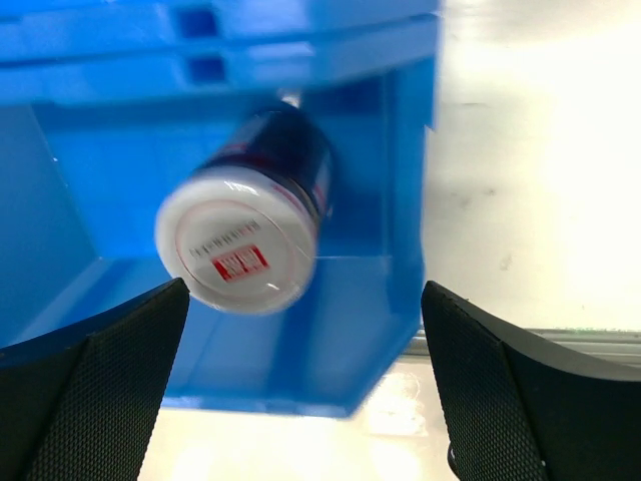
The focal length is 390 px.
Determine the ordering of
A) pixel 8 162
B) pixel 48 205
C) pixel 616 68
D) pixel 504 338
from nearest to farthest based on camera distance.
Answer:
pixel 504 338 < pixel 616 68 < pixel 8 162 < pixel 48 205

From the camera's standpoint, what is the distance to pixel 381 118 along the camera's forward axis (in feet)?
0.68

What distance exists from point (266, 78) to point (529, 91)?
0.506 feet

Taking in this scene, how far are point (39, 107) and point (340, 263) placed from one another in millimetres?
201

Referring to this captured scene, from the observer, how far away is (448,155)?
217mm

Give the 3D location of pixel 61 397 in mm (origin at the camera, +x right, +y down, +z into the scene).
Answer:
(-51, 30, 77)

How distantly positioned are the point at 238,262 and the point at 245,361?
0.07m

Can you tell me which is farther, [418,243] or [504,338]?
[418,243]

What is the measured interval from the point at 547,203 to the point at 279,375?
0.18 meters

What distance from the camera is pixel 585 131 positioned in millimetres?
201

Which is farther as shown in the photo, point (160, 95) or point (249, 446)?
point (249, 446)

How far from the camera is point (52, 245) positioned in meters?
0.24

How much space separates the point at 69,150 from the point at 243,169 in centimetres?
16.4

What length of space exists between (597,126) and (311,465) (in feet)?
1.25

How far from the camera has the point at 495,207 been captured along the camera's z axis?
9.06 inches

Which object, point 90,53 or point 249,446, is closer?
point 90,53

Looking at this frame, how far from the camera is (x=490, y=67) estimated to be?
0.19 m

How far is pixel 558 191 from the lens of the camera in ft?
0.72

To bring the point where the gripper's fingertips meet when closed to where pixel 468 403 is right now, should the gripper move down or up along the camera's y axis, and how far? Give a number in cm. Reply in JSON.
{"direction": "down", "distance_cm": 2.5}

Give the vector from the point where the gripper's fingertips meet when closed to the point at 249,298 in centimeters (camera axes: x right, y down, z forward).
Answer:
(-2.2, 0.4, 1.0)

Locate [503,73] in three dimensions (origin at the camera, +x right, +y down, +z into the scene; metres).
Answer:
(0.090, -0.085, 0.192)

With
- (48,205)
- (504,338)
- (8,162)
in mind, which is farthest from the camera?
(48,205)

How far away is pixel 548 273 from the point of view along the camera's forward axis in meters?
0.25

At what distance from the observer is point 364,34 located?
0.11 m

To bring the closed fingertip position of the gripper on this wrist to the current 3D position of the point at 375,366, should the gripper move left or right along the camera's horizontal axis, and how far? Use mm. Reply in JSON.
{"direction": "right", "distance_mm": 32}

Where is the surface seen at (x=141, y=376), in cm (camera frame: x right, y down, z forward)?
(-5.1, 3.7, 11.1)

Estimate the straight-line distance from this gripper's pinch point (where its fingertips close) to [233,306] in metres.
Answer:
0.03
